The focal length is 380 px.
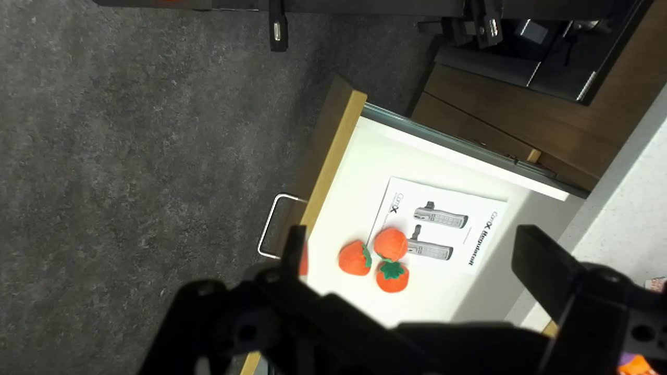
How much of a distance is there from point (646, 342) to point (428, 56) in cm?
124.5

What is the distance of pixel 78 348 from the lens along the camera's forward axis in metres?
1.57

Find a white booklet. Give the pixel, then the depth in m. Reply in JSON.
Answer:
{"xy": [482, 208], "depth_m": 0.635}

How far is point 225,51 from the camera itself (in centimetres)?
117.6

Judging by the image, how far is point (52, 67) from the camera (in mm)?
1143

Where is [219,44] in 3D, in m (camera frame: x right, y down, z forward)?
(-0.352, -0.437, 1.166)

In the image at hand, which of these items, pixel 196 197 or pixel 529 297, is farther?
pixel 196 197

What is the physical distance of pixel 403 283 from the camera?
635 mm

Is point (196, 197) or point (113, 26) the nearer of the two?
point (113, 26)

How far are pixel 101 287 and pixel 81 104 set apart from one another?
705 mm

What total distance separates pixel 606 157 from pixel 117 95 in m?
1.27

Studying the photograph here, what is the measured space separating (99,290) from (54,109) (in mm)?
698

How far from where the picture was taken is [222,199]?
137.5 cm

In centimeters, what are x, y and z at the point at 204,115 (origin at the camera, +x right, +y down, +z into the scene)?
(-42.5, -23.5, 124.7)

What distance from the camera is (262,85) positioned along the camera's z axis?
1.23m

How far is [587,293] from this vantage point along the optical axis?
0.328ft

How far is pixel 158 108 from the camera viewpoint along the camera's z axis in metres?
1.22

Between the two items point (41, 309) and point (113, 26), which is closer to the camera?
point (113, 26)
